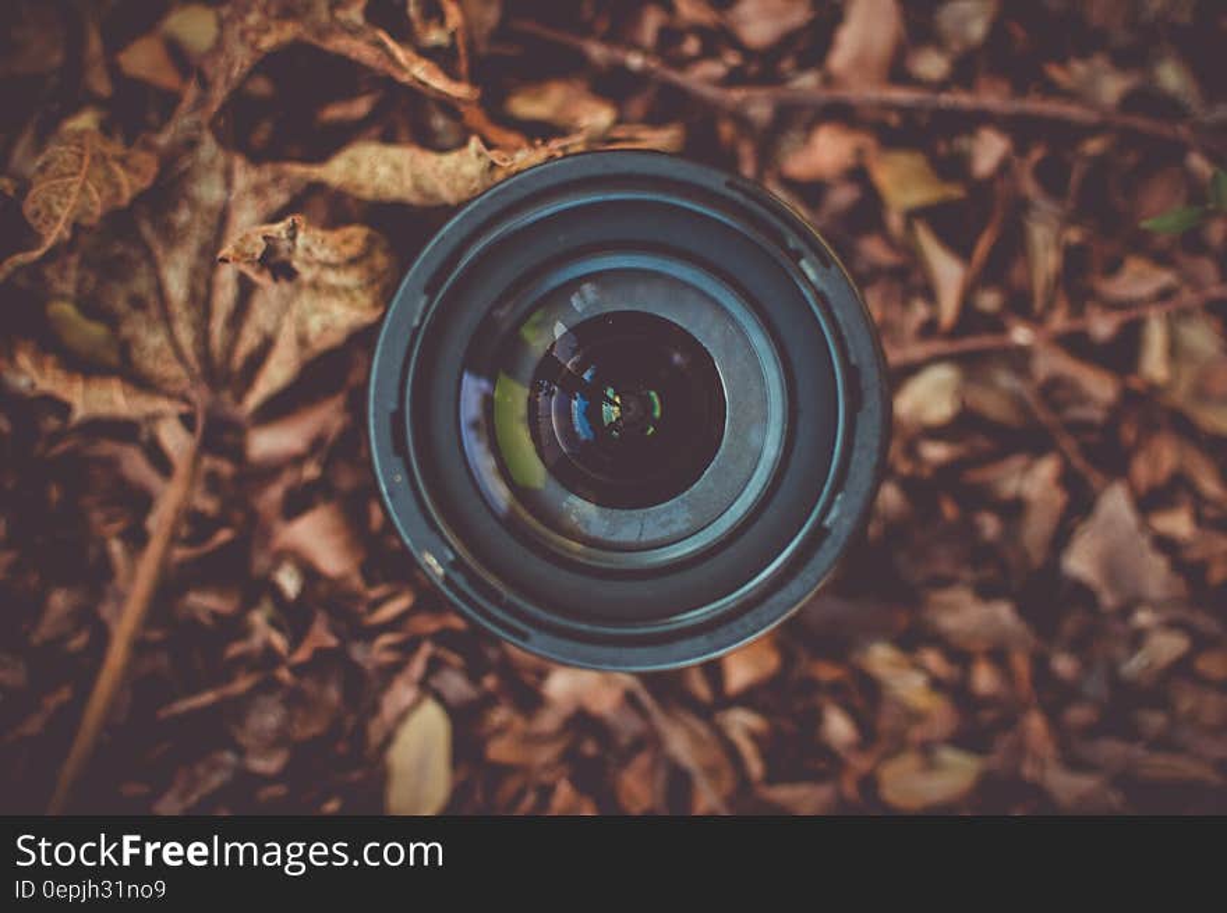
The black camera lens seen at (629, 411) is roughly 3 inches across.
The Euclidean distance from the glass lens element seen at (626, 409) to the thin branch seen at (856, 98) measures 3 inches.
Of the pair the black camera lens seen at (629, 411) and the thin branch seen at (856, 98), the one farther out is the thin branch.
